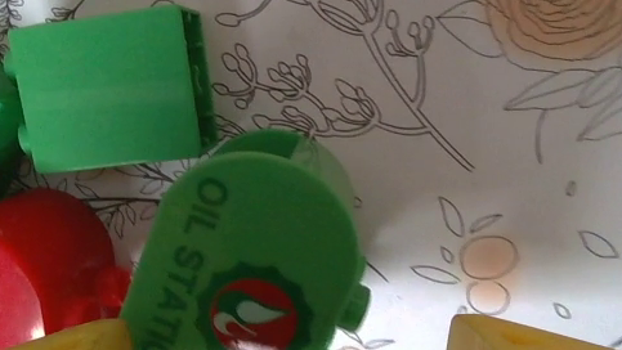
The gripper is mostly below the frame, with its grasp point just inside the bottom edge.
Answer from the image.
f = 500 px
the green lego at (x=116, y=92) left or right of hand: left
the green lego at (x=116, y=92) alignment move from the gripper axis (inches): left: 1.4; up: 1.5
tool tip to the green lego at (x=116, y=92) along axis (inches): 1.2
